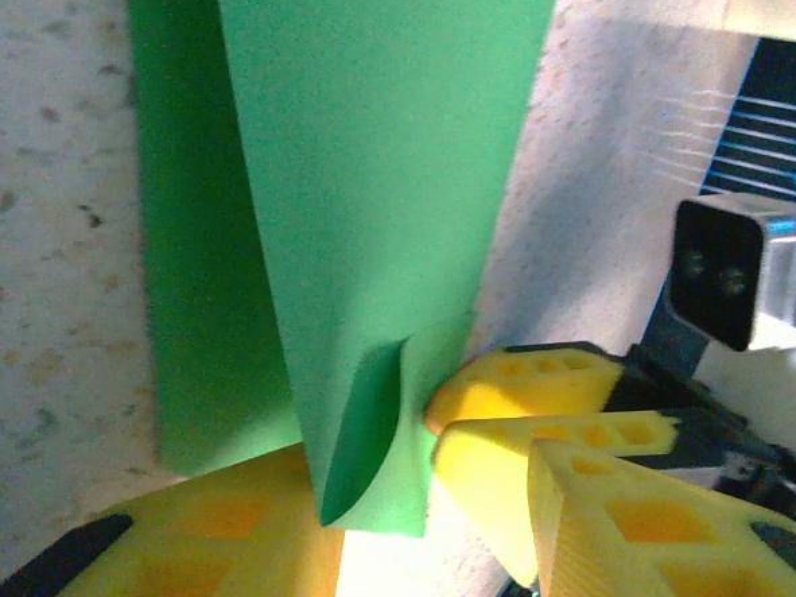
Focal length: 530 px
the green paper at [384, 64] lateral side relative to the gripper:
Left.
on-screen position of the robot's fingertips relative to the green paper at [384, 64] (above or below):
Below.
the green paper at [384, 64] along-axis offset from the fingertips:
31 millimeters.
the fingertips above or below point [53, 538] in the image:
Above.
